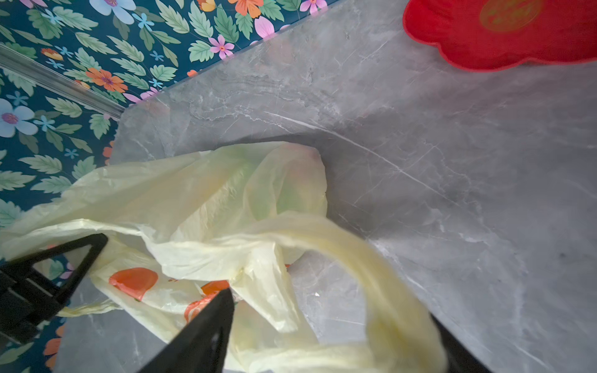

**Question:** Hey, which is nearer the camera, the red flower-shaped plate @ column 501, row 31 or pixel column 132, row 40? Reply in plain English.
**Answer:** Comparing the red flower-shaped plate @ column 501, row 31 and pixel column 132, row 40, the smaller distance from the camera belongs to the red flower-shaped plate @ column 501, row 31.

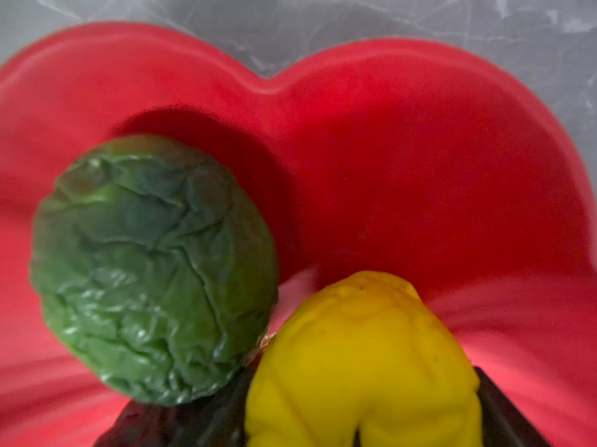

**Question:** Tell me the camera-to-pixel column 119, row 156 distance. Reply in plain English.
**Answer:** The range from the camera to pixel column 119, row 156 is 75 millimeters.

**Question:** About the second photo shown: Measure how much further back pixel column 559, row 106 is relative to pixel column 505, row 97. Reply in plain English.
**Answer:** Along the optical axis, pixel column 559, row 106 is offset behind pixel column 505, row 97 by 37 millimeters.

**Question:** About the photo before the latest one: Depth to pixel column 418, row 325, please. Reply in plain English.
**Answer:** The z-distance from the camera to pixel column 418, row 325 is 74 millimeters.

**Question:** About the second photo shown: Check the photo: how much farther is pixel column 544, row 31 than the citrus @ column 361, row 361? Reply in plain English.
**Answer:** The extra depth of pixel column 544, row 31 over the citrus @ column 361, row 361 is 25 millimeters.

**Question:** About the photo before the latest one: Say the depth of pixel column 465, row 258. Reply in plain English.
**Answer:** Pixel column 465, row 258 lies at roughly 225 millimeters from the camera.

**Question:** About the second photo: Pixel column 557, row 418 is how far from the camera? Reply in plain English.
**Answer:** Pixel column 557, row 418 appears at a camera distance of 89 millimeters.

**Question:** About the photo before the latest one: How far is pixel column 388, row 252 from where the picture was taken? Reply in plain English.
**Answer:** Pixel column 388, row 252 sits 255 millimeters from the camera.

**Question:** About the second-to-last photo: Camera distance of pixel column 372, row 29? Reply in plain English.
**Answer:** The range from the camera to pixel column 372, row 29 is 355 millimeters.

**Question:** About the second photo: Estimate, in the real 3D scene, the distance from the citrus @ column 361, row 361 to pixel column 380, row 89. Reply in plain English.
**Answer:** The Euclidean distance from the citrus @ column 361, row 361 to pixel column 380, row 89 measures 58 millimeters.

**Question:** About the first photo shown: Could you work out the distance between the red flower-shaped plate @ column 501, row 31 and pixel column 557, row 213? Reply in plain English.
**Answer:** The actual distance between the red flower-shaped plate @ column 501, row 31 and pixel column 557, row 213 is close to 220 millimeters.

